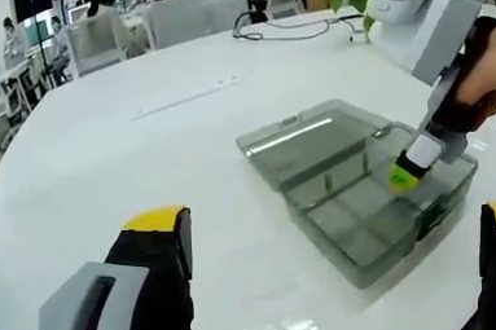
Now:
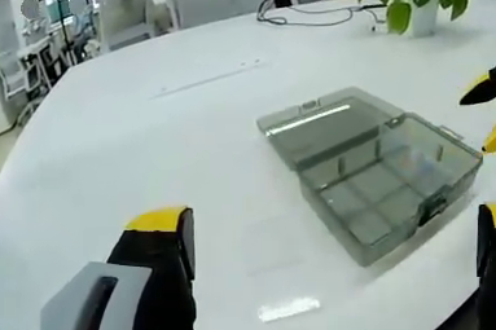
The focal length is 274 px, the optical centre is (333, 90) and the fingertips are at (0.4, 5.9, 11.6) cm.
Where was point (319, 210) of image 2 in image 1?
[308, 231]
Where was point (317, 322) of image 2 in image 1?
out of view
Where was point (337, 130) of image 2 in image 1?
[321, 145]
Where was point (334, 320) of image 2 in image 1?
out of view
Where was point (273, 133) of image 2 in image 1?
[255, 153]
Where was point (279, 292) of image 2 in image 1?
[274, 320]
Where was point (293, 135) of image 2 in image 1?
[275, 153]
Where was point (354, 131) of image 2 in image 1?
[339, 145]
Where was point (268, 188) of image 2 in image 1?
[253, 210]
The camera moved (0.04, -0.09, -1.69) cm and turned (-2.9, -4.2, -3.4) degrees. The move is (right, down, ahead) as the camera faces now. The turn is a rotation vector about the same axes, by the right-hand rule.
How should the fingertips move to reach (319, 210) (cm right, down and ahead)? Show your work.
Same point in image 1: (308, 231)
Lens distortion: too large to triangulate
Depth by eye: about 24.0 cm
Right of the camera: about -1.3 cm
Down from the camera: about 11.4 cm
Offset = (right, down, depth) - fingertips = (-1.3, 11.4, 24.0) - (0.4, 5.9, 11.6) = (-1.7, 5.5, 12.4) cm
Between the fingers? no
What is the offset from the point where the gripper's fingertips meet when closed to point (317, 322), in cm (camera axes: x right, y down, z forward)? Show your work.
Same point in image 1: out of view, so can't triangulate
Depth by eye: about 15.4 cm
Right of the camera: about -1.2 cm
Down from the camera: about 18.1 cm
Offset = (right, down, depth) - fingertips = (-1.2, 18.1, 15.4) - (0.4, 5.9, 11.6) = (-1.6, 12.2, 3.8) cm
Between the fingers? no
